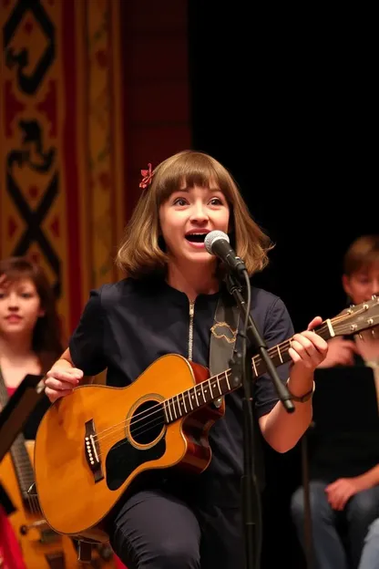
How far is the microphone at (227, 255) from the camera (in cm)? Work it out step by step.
Edges: (212, 230), (239, 275)
Actual size across the line of sight ~ 13.7 cm
Size in the image = sqrt((239 - 212)**2 + (275 - 230)**2) = 52 px
Focal length ~ 1780 px
Distance from the camera = focal length * actual size / size in the image = 1780 * 13.7 / 52 = 469.0 cm
